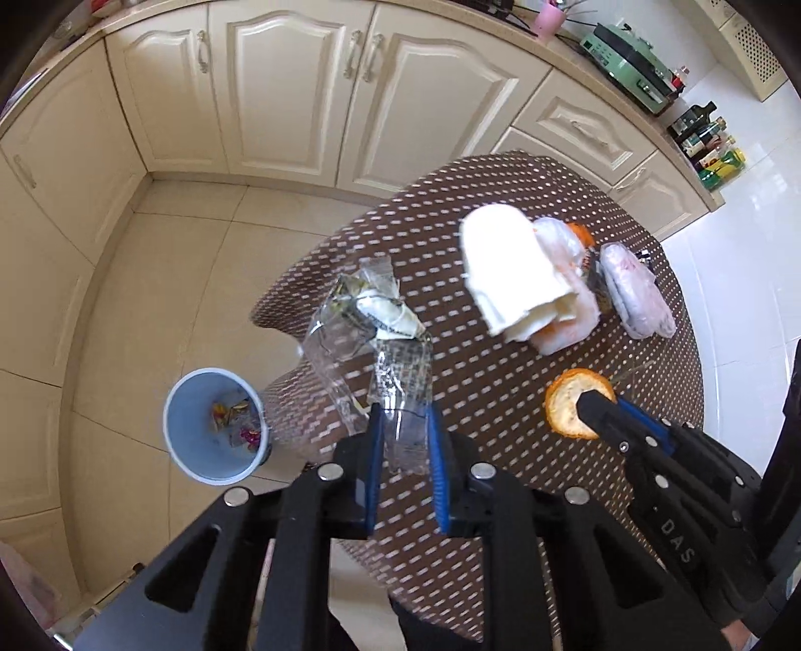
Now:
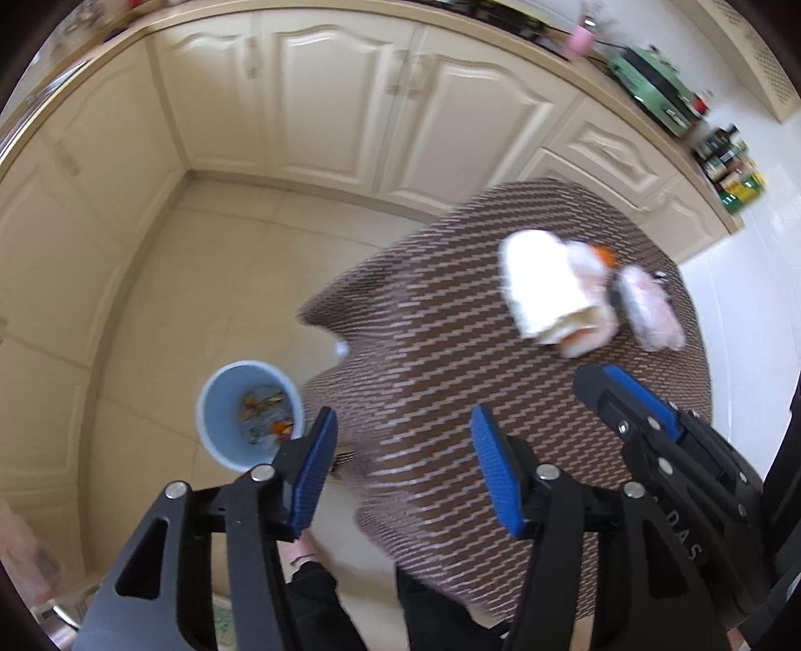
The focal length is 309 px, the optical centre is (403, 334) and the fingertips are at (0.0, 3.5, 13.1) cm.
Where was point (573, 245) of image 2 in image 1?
[545, 221]
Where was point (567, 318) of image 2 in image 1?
[541, 309]
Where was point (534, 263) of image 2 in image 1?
[498, 244]
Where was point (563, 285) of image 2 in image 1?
[535, 270]
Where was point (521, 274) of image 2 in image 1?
[482, 258]
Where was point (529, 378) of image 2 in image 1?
[501, 379]
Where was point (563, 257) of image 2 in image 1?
[534, 236]
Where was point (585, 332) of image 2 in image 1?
[563, 324]
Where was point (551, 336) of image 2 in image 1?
[523, 330]
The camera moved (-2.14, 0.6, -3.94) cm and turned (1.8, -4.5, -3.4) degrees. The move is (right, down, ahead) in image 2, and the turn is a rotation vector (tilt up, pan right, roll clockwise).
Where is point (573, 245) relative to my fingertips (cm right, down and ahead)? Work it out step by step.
Same point in image 1: (545, 221)
Lens distortion: too large to triangulate
Depth: about 27.5 cm
Right of the camera: about 17.7 cm
Down from the camera: about -9.2 cm
Offset = (right, down, depth) - fingertips = (17.7, -9.2, 27.5) - (0.0, 3.5, 13.1) = (17.7, -12.7, 14.4) cm
Is that point where the fingertips would close? no
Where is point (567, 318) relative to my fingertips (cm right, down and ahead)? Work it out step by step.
Same point in image 1: (541, 309)
Lens distortion: too large to triangulate
Depth: about 21.2 cm
Right of the camera: about 12.5 cm
Down from the camera: about -1.2 cm
Offset = (right, down, depth) - fingertips = (12.5, -1.2, 21.2) - (0.0, 3.5, 13.1) = (12.5, -4.7, 8.1) cm
Is that point where the fingertips would close? no
